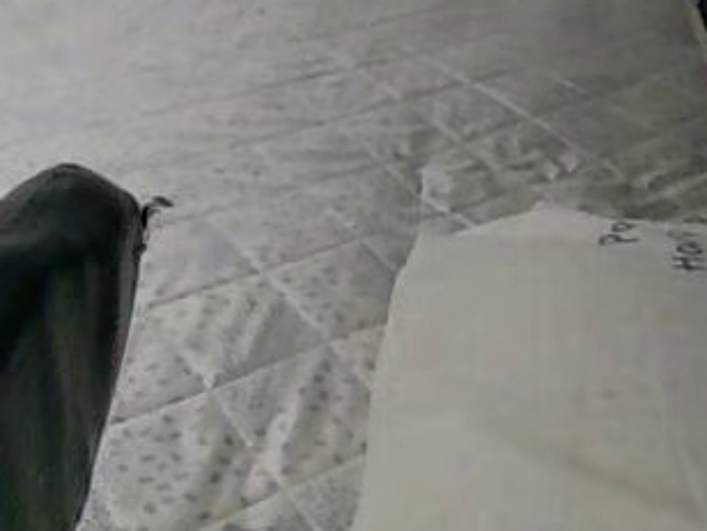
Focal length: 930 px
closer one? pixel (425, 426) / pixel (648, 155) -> pixel (425, 426)
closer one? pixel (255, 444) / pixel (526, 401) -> pixel (526, 401)
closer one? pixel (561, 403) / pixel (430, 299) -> pixel (561, 403)
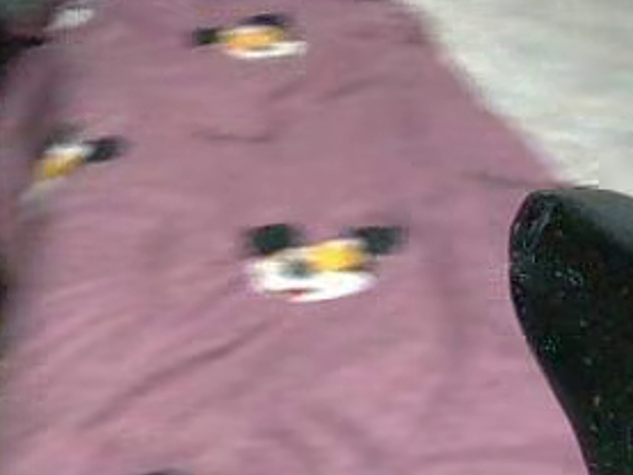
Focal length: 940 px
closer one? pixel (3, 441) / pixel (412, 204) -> pixel (3, 441)
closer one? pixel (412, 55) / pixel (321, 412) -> pixel (321, 412)
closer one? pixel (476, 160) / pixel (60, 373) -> pixel (60, 373)
